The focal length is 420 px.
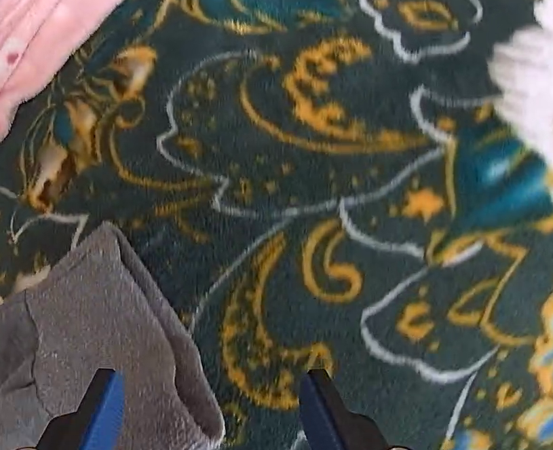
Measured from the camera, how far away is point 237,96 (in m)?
0.178

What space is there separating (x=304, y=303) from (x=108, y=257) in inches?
3.41

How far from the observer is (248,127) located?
6.81 inches

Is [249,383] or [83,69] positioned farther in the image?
[83,69]

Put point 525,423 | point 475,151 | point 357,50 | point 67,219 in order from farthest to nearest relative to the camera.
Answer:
point 67,219 > point 357,50 > point 475,151 > point 525,423

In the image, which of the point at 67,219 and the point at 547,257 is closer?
the point at 547,257

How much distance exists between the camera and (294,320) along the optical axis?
5.90 inches

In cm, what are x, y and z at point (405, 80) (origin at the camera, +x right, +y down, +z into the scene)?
(5.4, -5.9, 15.8)

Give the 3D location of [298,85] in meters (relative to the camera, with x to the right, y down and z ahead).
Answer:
(0.011, -0.059, 0.171)

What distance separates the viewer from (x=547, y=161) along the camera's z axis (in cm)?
13.3

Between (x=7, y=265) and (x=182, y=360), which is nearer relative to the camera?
(x=182, y=360)

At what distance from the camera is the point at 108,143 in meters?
0.196

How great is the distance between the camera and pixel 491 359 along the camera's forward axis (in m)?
0.127

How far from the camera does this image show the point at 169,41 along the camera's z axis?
199 millimetres

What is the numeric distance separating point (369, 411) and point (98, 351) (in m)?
0.111

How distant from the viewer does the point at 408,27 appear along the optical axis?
0.164 m

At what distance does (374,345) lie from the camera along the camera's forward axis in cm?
14.0

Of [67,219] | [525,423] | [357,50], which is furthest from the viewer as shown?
[67,219]

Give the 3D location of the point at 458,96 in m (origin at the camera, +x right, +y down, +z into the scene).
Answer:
(0.073, -0.052, 0.150)

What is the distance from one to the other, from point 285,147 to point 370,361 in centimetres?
8.7

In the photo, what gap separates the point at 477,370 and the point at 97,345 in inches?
5.87

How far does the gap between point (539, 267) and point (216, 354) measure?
4.98 inches

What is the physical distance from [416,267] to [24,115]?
0.804 ft
